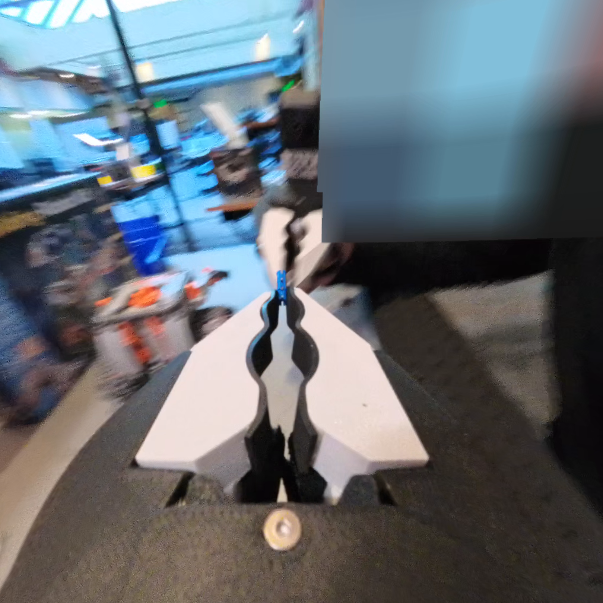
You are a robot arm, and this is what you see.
**Question:** From the camera's point of view, is the spot at pixel <570, 413> or the spot at pixel <567, 592> farther away?
a: the spot at pixel <567, 592>
b: the spot at pixel <570, 413>
**Answer:** b

**Question:** Which of the spot at pixel <125, 273> and the spot at pixel <234, 51> is at the front, depth-wise?
a: the spot at pixel <125, 273>
b: the spot at pixel <234, 51>
**Answer:** a

**Question:** please estimate depth for the spot at pixel <243, 415>
a: 71 mm
b: 27 mm
c: 16 mm
d: 43 mm
**Answer:** a

**Question:** Camera distance of the spot at pixel <307, 354>?
a: 27 mm
b: 99 mm
c: 188 mm
d: 52 mm
**Answer:** b

